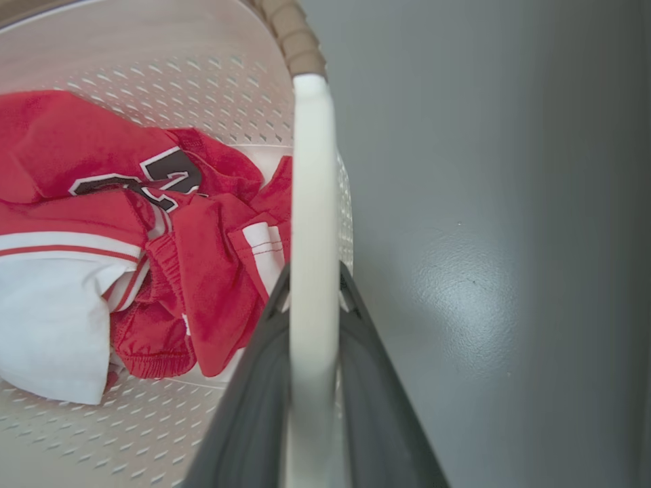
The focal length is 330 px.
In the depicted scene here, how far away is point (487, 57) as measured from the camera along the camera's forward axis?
0.238 m

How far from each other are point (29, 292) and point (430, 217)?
27.0 cm

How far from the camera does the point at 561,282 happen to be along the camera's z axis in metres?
0.227

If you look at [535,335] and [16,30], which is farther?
[535,335]

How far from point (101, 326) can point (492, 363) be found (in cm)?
26.4

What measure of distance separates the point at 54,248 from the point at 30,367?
87mm

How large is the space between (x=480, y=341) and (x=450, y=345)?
0.066ft

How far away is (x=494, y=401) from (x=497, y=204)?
0.137 meters

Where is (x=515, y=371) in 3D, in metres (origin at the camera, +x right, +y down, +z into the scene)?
(0.130, 0.088, 0.235)

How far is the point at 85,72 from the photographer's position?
0.164m

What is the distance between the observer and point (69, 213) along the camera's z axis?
195 mm

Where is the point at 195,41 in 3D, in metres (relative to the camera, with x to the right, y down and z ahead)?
(-0.059, -0.092, 0.145)

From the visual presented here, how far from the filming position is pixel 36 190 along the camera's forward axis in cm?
17.8

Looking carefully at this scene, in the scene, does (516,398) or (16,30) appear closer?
(16,30)

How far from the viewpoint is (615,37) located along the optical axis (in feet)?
0.703

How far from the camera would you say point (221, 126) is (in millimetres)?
217

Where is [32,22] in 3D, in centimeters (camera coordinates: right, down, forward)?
(-12.8, -9.7, 13.0)

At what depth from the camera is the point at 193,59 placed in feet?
0.518

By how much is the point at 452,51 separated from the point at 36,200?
0.295 m

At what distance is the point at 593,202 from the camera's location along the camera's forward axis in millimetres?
219

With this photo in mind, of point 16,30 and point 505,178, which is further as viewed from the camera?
point 505,178
